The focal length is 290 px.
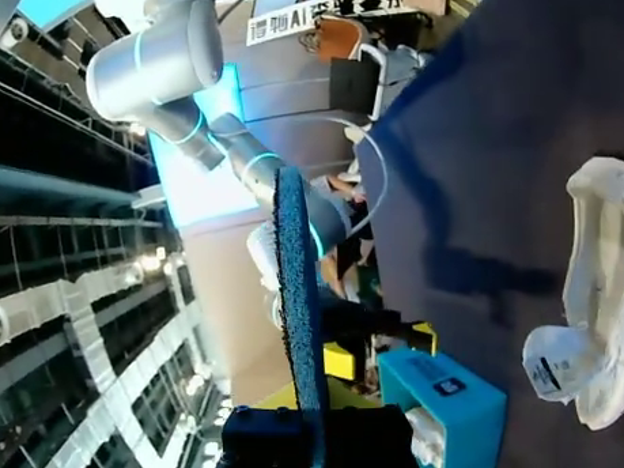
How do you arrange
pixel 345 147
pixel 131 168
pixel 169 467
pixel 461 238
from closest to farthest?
pixel 461 238 → pixel 345 147 → pixel 169 467 → pixel 131 168

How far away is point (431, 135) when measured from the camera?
0.53 metres

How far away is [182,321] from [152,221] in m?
2.57

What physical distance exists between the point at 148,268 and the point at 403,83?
20.361 feet

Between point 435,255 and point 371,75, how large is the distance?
3.796 ft

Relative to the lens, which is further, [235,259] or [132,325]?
[132,325]

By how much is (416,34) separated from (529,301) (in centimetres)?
196.9

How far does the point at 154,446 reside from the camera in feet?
11.90

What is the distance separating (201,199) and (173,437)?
17.572 feet

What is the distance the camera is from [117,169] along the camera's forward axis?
203.51 inches

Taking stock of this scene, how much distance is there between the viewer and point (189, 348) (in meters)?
6.27

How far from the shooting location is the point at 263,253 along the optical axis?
44.8 centimetres

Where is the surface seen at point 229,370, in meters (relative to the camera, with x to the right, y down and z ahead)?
(-0.832, 1.327, 2.525)

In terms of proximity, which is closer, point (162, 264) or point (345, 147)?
point (345, 147)

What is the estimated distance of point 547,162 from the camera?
0.27 metres

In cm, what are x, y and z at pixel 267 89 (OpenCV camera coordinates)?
(-33.1, -108.0, 192.6)

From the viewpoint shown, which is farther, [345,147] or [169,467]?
[169,467]

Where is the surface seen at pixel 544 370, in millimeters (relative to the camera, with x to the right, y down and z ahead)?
(187, 102, 153)

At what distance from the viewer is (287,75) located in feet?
6.47

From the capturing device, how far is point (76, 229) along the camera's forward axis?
3.85 meters

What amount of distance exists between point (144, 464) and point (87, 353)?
2214 mm

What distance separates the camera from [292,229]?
2.93 inches

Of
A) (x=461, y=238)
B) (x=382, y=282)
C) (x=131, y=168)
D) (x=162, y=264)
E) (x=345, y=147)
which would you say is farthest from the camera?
(x=162, y=264)
